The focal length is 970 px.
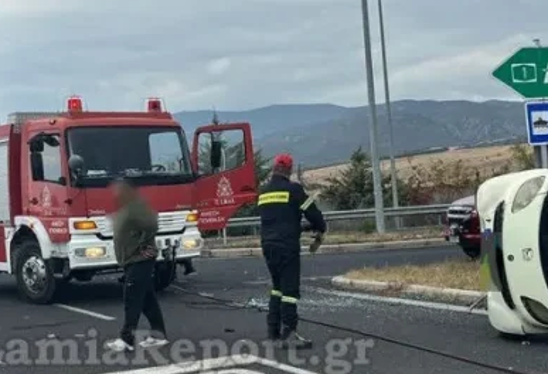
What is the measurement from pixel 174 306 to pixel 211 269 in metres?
6.59

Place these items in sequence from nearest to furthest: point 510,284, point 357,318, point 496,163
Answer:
point 510,284 → point 357,318 → point 496,163

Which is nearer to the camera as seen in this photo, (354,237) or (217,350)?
(217,350)

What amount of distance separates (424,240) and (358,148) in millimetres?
10226

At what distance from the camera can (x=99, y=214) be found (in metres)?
13.2

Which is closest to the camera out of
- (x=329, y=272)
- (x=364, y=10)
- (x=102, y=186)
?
(x=102, y=186)

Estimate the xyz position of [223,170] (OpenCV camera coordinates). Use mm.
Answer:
(-772, -242, 14668)

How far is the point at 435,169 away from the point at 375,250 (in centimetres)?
1372

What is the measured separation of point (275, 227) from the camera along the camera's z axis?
31.0 feet

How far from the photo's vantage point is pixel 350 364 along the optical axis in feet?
27.7

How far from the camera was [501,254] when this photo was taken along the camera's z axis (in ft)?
29.7

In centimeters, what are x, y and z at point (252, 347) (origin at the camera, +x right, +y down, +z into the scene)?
(-21, 157, 943)

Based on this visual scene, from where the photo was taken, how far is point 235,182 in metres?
14.9

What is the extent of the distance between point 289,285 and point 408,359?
55.3 inches

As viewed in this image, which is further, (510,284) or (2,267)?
(2,267)

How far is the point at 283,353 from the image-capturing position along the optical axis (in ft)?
29.7

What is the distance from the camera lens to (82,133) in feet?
44.3

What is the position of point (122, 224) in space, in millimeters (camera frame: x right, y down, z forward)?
(-1513, 373, 9620)

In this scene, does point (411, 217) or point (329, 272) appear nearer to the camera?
point (329, 272)

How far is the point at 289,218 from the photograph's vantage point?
946 centimetres

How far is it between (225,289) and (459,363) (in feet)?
23.8

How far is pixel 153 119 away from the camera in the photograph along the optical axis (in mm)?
14443

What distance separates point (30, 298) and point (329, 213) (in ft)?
52.8
